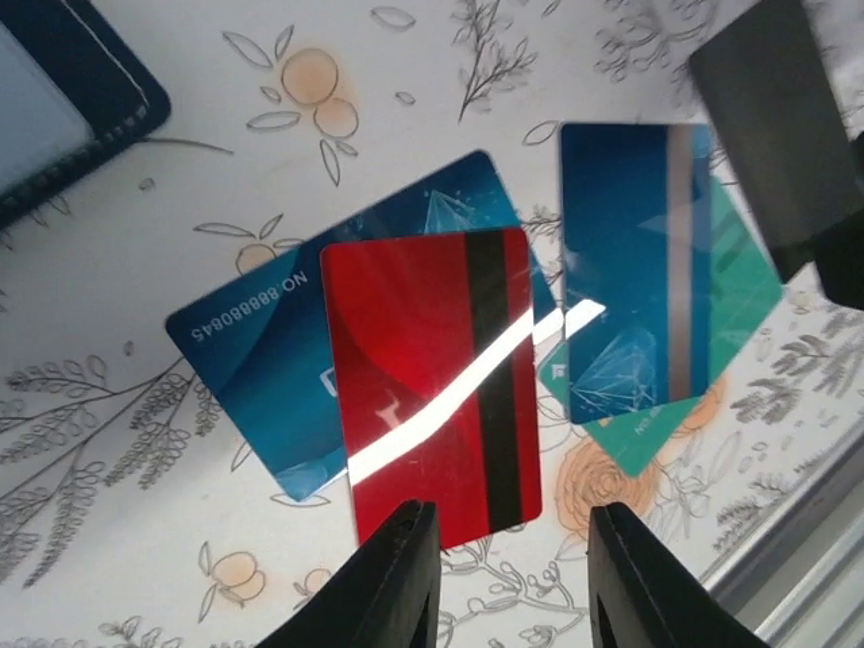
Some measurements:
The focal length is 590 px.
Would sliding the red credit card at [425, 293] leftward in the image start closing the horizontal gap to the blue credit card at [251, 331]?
yes
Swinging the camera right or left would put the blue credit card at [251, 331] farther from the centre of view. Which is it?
right
